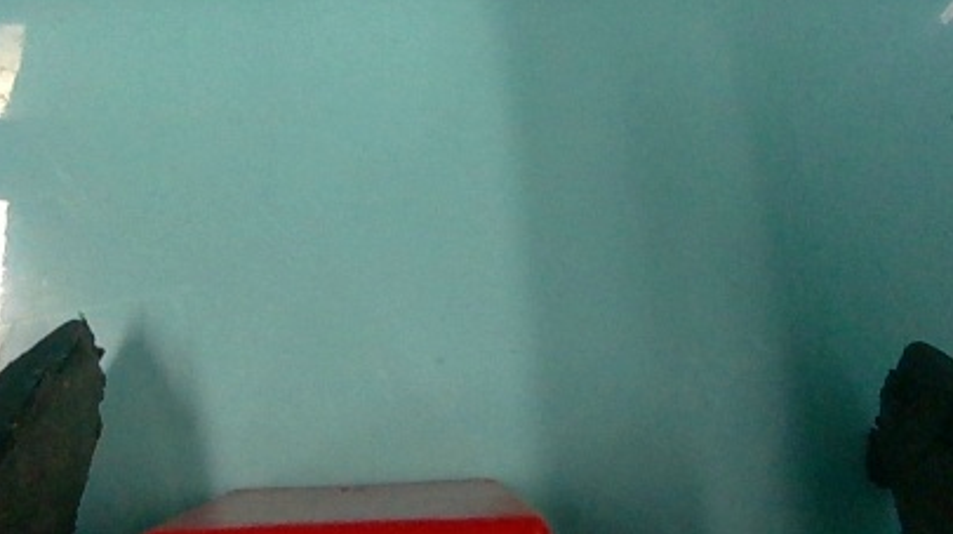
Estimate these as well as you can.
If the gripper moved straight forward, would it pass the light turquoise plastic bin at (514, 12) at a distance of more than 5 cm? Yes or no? no
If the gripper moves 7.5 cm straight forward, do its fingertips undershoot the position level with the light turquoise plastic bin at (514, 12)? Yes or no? no
